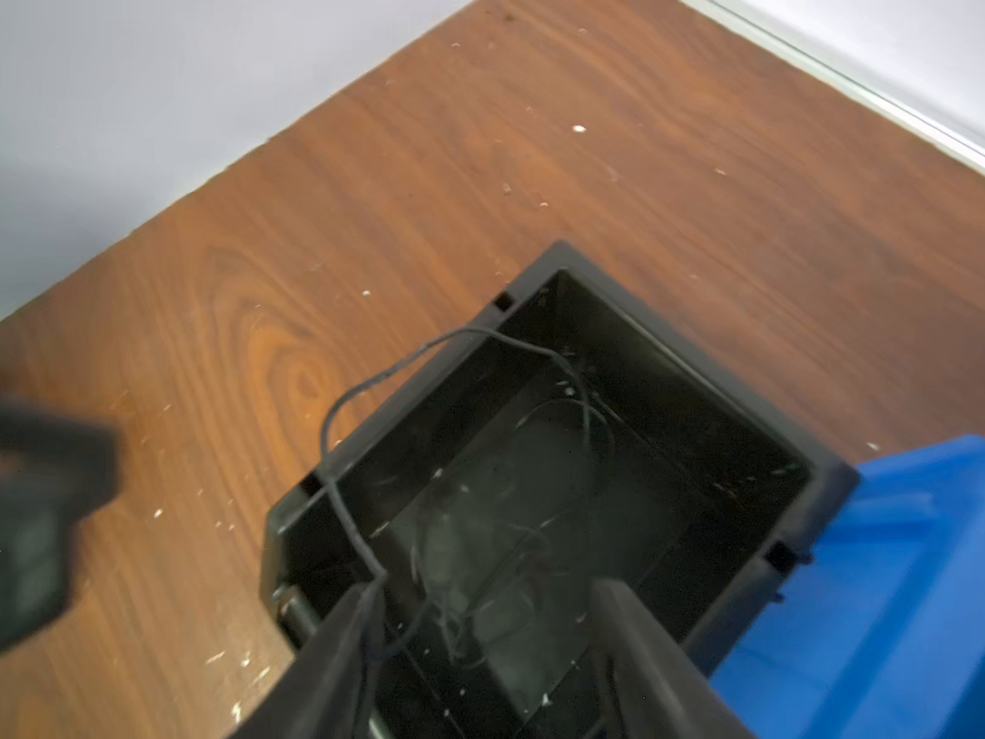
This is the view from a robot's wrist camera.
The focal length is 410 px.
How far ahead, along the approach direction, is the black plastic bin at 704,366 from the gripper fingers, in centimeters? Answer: 6.6cm from the fingertips.
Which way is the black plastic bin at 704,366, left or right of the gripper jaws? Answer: I'm going with right.
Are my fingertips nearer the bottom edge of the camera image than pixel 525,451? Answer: Yes.
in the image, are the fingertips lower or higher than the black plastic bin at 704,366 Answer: The fingertips are lower in the image.
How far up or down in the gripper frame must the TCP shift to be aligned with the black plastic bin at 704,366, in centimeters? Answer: It's 2.6cm up in the gripper's frame.
